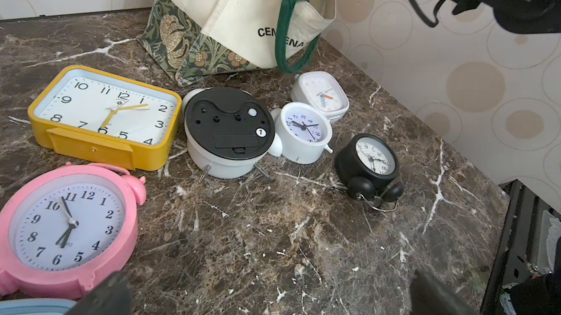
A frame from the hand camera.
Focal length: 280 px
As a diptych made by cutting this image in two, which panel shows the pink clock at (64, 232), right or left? left
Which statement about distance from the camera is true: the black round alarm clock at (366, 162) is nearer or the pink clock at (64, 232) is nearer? the pink clock is nearer
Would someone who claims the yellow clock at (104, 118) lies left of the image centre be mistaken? no
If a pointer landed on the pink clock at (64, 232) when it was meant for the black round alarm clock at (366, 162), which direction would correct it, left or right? right
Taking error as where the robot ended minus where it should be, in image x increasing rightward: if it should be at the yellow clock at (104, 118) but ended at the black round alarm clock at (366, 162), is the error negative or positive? positive
